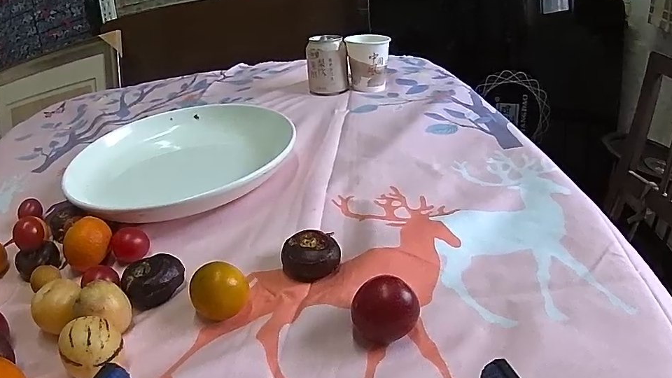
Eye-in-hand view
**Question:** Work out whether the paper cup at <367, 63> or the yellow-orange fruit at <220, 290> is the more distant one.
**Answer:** paper cup

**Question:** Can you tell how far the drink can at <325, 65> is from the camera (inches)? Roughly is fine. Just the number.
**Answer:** 25

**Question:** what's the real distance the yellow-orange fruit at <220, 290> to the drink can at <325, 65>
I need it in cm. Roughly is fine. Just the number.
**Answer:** 49

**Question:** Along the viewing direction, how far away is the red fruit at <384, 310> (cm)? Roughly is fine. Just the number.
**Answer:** 23

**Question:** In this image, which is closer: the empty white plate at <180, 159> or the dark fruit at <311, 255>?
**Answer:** dark fruit

